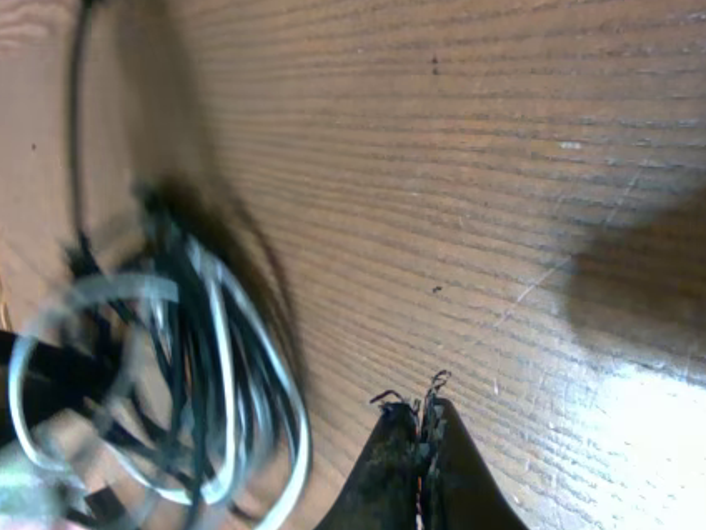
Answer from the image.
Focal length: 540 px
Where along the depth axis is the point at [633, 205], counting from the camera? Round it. The point at [633, 205] sits about 9 centimetres away.
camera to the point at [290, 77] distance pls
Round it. I'd estimate 16 centimetres.
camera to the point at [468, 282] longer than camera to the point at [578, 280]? Yes.
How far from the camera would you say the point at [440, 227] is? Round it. Maybe 13 centimetres.
